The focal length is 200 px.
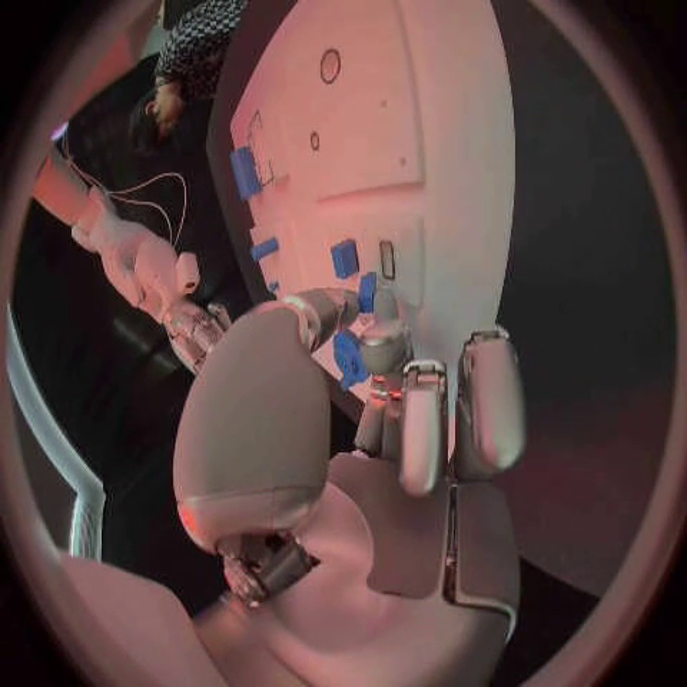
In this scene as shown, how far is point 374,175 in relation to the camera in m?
0.107

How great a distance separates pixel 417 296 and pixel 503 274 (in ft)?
0.192

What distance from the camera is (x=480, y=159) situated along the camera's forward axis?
0.065 meters

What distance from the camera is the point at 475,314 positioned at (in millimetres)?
104

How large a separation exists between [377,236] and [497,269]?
83mm

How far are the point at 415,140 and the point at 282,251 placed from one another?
0.215 metres

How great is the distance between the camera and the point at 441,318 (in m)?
0.125

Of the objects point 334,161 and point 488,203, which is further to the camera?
point 334,161

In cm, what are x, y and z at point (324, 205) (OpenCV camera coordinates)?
(-2.0, -10.1, 16.0)

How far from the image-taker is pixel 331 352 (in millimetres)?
303

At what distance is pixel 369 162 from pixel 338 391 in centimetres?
32.5

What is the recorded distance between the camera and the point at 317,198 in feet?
0.509

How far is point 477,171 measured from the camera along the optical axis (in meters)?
0.069

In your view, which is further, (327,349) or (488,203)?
(327,349)

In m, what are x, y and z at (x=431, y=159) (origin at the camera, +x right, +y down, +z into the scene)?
(0.047, -0.081, 0.082)

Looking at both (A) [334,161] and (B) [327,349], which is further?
(B) [327,349]

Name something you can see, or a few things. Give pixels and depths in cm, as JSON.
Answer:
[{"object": "board", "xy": [445, 159], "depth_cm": 7.7}]

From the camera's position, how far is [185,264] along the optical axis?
242mm
